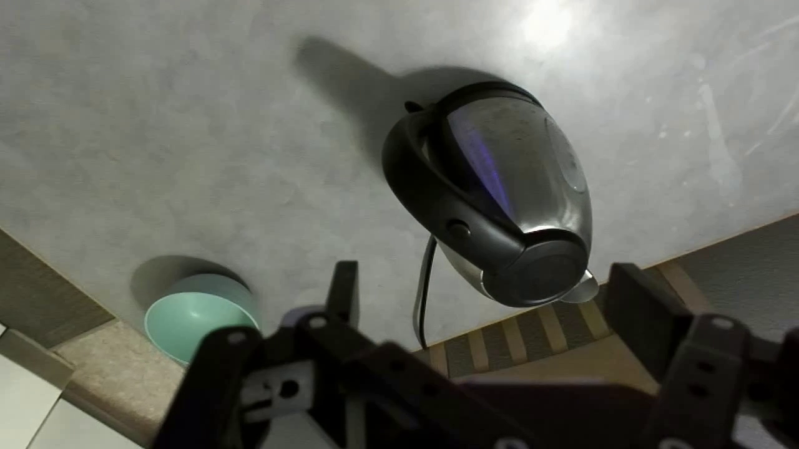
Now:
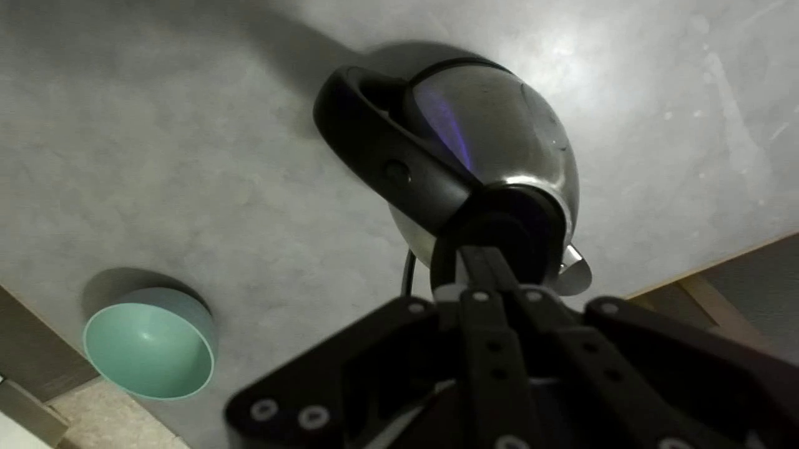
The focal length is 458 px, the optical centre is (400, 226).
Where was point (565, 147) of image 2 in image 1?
[584, 190]
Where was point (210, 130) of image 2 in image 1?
[258, 140]
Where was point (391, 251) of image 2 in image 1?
[414, 242]
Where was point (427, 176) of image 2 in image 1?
[484, 233]
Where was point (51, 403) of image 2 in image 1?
[55, 349]
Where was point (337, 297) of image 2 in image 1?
[364, 279]
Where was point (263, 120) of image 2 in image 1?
[308, 133]
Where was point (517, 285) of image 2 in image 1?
on the gripper
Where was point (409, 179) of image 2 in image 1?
[469, 234]
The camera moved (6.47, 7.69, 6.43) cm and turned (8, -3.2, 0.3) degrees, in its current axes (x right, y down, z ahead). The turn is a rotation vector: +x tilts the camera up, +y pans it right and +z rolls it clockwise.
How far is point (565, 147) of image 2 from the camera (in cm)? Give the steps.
Match in image 1: (584, 190)
Lens distortion: small
With the camera's turn undone = (584, 190) rotated by (-8, 3.2, -0.3) degrees = (614, 253)
Shift in y = 253 - 147 = 106 px
Pixels from centre = 253 - 226 = 27 px
Depth = (focal length * move down - pixels from centre * move ahead) / shift = (458 * 7.69 - 27 * 6.43) / 106 = (3522.02 - 173.61) / 106 = 3348.41 / 106 = 31.6 cm
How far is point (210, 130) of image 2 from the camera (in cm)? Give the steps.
Match in image 1: (258, 140)
Lens distortion: small
With the camera's turn undone = (258, 140) rotated by (-8, 3.2, -0.3) degrees = (287, 206)
Shift in x = 287 - 210 = 77 px
Pixels from centre = 287 - 400 = -113 px
Depth = (focal length * move right - pixels from centre * move ahead) / shift = (458 * 6.47 - (-113) * 6.43) / 77 = (2963.26 - (-726.59)) / 77 = 3689.85 / 77 = 47.9 cm
